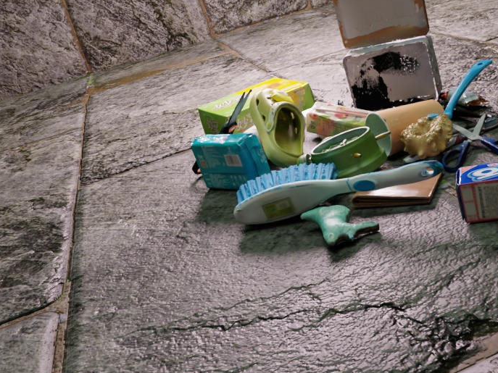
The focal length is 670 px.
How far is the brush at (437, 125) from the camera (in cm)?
107.8
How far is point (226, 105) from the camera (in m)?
1.41
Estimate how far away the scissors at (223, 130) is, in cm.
116.4
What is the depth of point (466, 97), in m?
1.23
